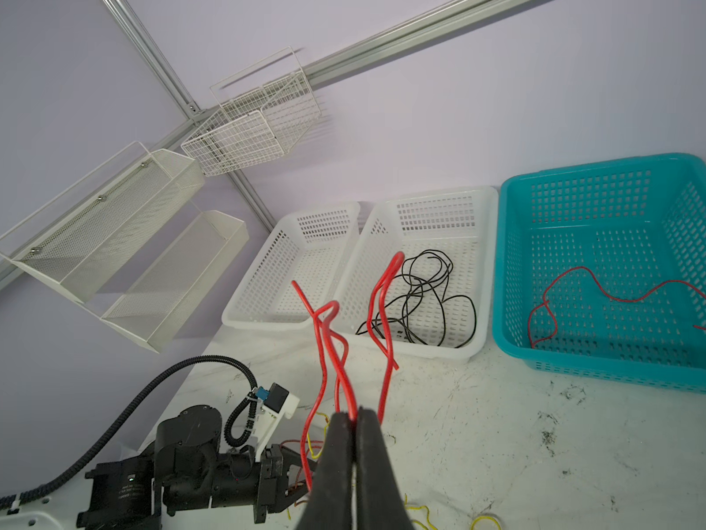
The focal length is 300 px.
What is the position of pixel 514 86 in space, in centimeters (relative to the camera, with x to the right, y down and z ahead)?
(26.0, -26.9, 47.2)

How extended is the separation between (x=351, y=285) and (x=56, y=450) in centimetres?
64.0

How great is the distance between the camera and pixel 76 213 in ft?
1.89

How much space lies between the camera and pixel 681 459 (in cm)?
33.3

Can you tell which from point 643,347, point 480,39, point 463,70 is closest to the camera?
point 643,347

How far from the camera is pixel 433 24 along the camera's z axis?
438 mm

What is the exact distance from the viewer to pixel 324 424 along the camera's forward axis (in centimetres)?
52.1

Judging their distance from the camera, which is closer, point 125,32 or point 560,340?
point 560,340

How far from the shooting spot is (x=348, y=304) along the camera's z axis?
22.38 inches

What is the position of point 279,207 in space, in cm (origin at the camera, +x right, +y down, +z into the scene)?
(-23.6, -17.3, 94.8)

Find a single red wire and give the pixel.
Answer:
[631,300]

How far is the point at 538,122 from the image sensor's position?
19.55 inches

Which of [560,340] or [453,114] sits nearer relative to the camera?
[560,340]

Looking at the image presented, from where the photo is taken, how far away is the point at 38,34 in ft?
1.75

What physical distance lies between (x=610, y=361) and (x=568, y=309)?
167 millimetres

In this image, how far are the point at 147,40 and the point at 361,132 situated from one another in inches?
20.95

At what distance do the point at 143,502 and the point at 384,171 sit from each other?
65.3 centimetres

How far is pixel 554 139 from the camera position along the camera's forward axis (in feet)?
1.66
